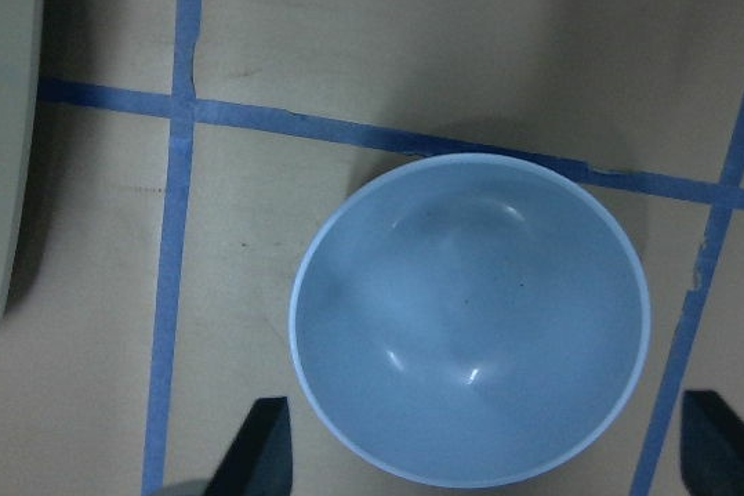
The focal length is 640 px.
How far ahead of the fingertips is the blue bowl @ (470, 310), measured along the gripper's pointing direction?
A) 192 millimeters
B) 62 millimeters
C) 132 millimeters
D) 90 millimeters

C)

